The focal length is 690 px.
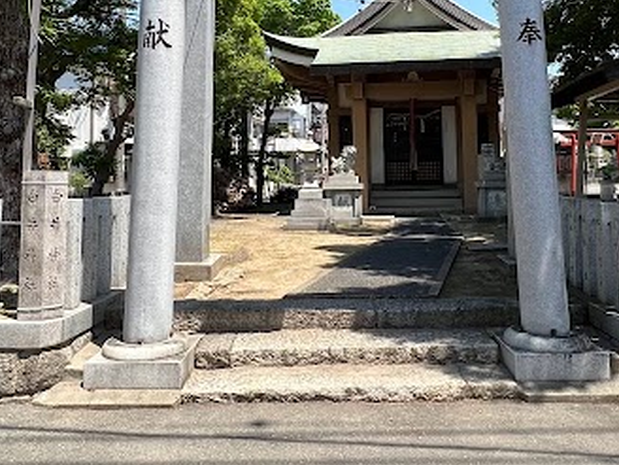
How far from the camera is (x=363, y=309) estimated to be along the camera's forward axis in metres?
6.39

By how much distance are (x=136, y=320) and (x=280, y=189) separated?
21.8 meters

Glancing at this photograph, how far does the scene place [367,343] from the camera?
233 inches

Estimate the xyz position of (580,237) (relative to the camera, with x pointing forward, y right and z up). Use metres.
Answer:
(6.41, 2.56, -0.02)

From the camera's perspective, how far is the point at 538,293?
210 inches

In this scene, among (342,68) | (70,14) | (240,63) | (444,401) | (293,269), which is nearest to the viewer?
(444,401)

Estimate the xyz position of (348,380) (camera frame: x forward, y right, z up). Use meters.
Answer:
(5.34, 0.30, -1.07)

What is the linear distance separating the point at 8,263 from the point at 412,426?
4850 millimetres

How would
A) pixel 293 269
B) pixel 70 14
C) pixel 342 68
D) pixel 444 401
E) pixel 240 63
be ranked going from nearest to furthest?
pixel 444 401, pixel 293 269, pixel 70 14, pixel 342 68, pixel 240 63

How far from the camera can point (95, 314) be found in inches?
248

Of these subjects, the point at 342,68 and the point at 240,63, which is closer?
the point at 342,68

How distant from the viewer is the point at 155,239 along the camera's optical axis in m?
5.41

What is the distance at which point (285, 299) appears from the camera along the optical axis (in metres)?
6.76

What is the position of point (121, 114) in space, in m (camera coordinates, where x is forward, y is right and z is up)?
(19.11, -5.15, 3.35)

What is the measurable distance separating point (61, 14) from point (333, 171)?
23.7 ft

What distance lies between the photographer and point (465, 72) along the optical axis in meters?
16.9

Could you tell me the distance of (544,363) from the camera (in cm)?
519

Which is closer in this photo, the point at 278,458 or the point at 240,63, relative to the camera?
the point at 278,458

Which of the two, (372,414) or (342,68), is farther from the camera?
(342,68)

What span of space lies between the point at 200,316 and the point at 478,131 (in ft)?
44.7

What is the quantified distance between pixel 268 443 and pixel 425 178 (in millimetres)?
15329

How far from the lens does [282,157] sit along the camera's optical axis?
115 feet

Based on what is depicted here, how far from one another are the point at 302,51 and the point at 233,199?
9081 mm
